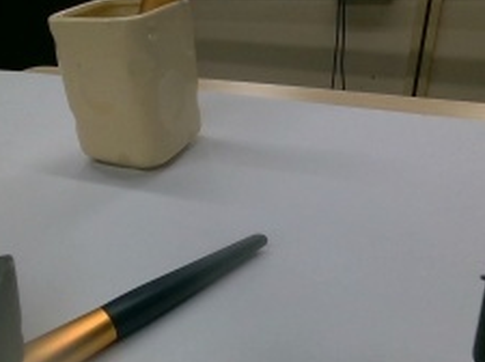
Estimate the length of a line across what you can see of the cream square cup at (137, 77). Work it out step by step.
Real size ≈ 9.6 cm
Edge pixels: (67, 94), (195, 65)
Size in the image = √((195 - 67)² + (94 - 65)²) = 131 px
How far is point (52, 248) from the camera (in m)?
0.28
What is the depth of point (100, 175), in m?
0.36
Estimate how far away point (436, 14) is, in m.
1.27
